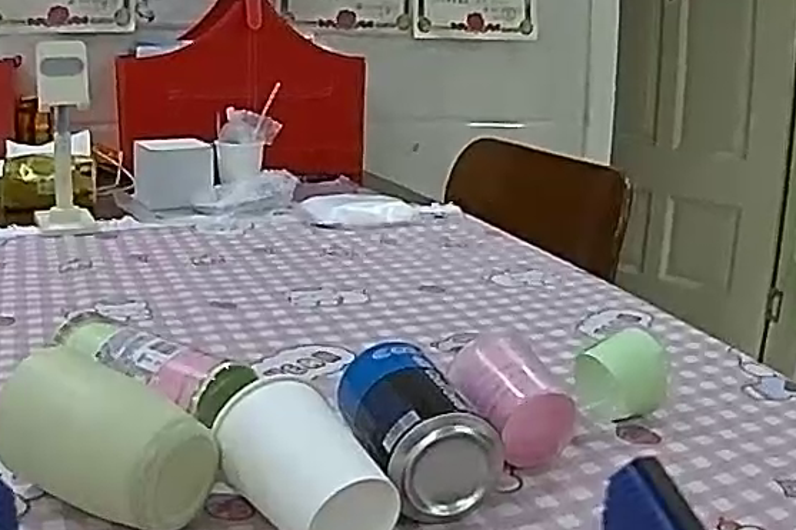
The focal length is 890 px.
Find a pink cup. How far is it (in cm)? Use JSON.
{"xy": [493, 372], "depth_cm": 52.1}
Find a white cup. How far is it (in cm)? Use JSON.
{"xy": [286, 449], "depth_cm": 42.0}
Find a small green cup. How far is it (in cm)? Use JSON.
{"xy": [620, 372], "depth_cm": 55.0}
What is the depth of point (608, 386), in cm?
55.7
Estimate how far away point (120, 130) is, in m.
1.455
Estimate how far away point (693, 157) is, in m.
2.510
